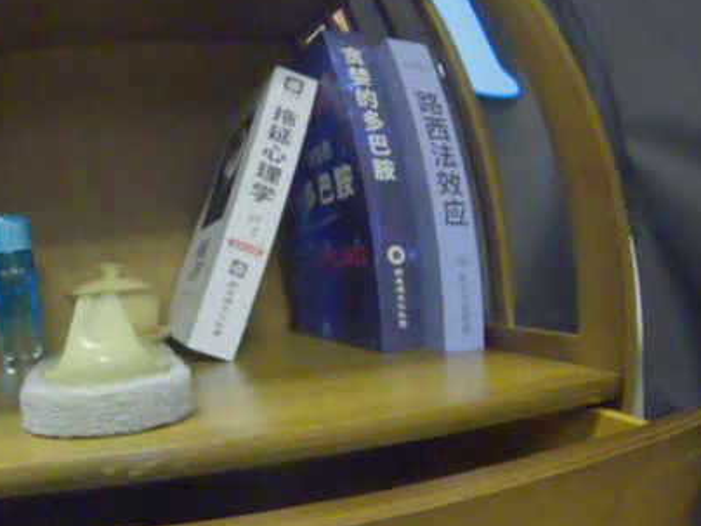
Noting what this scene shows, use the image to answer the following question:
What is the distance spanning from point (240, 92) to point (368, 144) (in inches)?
10.13

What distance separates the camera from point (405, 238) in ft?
1.293

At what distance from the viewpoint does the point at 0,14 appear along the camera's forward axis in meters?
0.409

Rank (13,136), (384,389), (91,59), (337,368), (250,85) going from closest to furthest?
1. (384,389)
2. (337,368)
3. (13,136)
4. (91,59)
5. (250,85)

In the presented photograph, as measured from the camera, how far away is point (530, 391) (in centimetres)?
25.9

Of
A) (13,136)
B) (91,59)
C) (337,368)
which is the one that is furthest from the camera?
(91,59)

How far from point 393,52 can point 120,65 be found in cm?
30.5

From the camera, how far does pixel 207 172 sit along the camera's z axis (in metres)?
0.560

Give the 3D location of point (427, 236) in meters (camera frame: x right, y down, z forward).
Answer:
(0.053, -0.022, 0.386)

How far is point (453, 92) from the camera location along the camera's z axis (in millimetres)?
393

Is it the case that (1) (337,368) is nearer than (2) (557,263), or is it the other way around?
(1) (337,368)

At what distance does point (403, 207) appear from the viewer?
395 millimetres

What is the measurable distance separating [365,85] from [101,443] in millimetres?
332

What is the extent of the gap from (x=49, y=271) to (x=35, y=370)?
0.304 m

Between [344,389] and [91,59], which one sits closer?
[344,389]

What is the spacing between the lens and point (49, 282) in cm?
47.5

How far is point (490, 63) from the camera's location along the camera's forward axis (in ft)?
2.711

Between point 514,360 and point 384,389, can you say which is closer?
point 384,389

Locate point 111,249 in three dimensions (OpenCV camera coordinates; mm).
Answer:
(-221, -20, 507)

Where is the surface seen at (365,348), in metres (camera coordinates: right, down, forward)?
(0.011, 0.068, 0.407)

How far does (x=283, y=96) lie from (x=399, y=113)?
0.276ft

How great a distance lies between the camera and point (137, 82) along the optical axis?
542mm

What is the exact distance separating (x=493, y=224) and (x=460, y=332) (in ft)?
0.280
